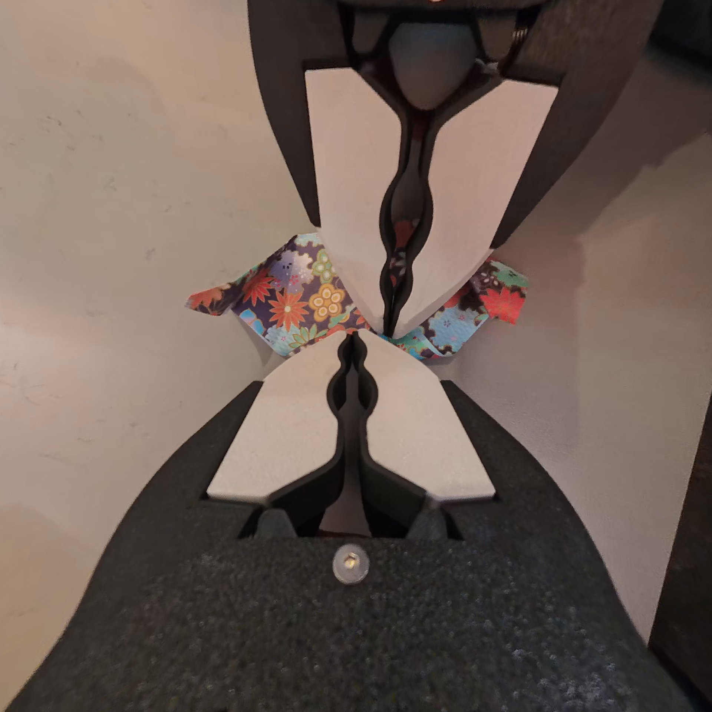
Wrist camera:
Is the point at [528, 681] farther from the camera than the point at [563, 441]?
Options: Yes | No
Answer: No
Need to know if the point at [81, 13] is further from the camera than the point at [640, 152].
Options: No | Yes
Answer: Yes
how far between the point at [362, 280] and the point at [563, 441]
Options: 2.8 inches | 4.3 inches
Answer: 4.3 inches
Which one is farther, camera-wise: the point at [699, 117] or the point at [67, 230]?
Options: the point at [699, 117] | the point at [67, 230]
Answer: the point at [67, 230]
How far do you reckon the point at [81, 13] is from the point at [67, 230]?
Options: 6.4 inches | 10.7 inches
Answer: 6.4 inches
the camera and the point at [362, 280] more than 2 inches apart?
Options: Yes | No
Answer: Yes
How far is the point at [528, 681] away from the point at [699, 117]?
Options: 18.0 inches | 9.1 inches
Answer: 9.1 inches
